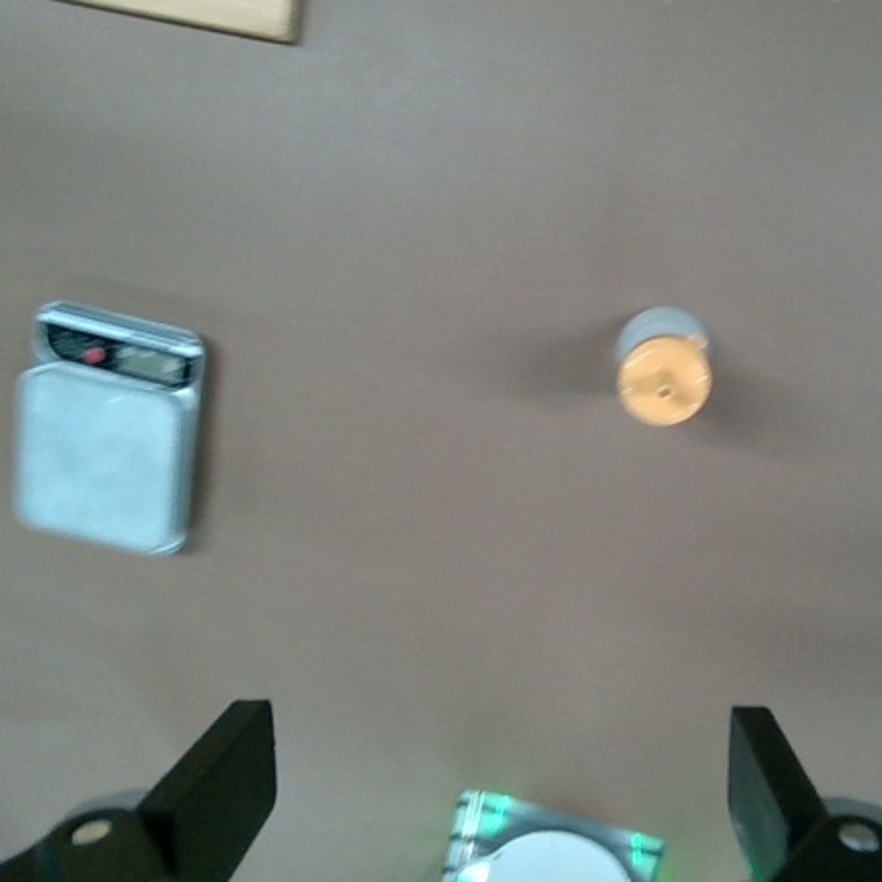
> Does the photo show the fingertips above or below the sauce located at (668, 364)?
below
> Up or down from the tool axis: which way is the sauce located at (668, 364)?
up
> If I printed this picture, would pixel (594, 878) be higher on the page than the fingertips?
nope
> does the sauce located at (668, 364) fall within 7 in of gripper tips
nope
